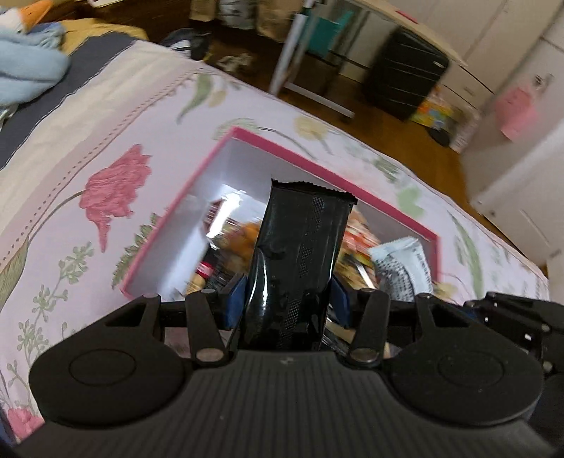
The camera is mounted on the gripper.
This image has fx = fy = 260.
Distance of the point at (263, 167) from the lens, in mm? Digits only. 306
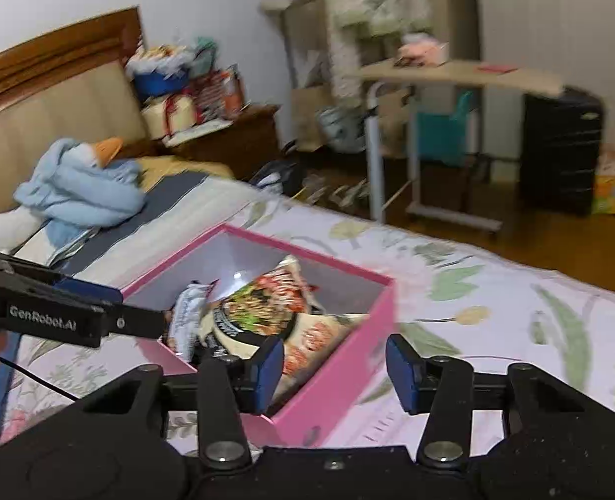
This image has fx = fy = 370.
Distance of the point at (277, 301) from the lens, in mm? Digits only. 373
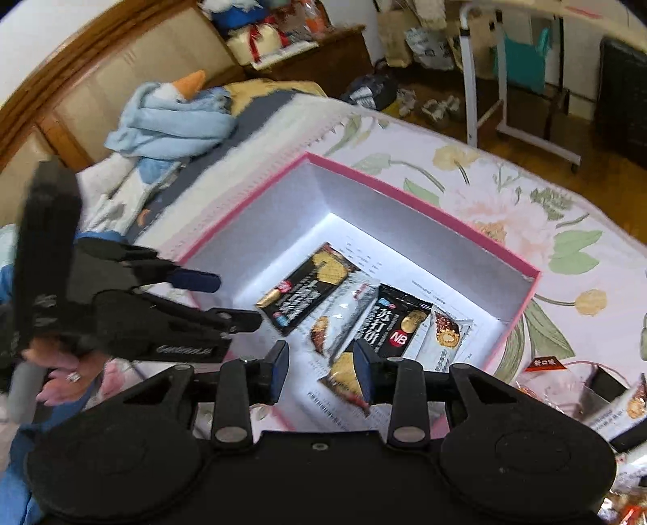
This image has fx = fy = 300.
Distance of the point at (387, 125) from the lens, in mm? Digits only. 526
